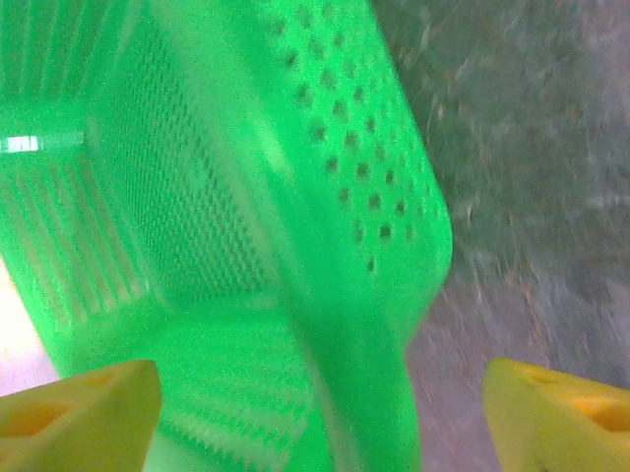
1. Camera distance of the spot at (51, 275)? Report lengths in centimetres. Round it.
32 cm.
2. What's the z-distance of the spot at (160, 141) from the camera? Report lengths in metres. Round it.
0.26 m.
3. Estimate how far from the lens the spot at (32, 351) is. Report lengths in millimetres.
335 mm.
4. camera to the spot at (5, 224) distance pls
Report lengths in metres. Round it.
0.31 m.
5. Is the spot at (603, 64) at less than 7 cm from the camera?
No.
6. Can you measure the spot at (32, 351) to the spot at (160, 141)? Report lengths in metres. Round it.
0.23 m.
